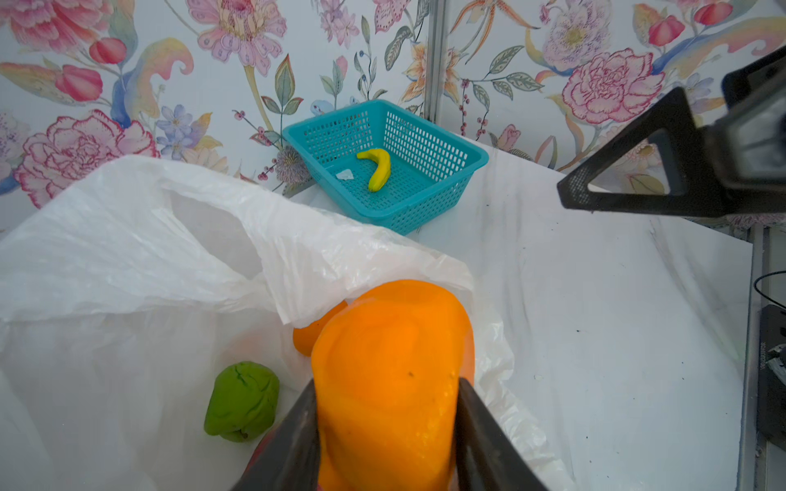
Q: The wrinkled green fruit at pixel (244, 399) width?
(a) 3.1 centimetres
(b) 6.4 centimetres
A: b
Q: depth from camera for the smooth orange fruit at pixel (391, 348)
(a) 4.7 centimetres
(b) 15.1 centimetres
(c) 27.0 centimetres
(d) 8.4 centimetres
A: d
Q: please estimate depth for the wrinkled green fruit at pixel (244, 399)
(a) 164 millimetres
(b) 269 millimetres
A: b
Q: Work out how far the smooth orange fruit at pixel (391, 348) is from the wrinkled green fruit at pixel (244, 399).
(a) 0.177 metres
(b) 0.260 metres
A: b
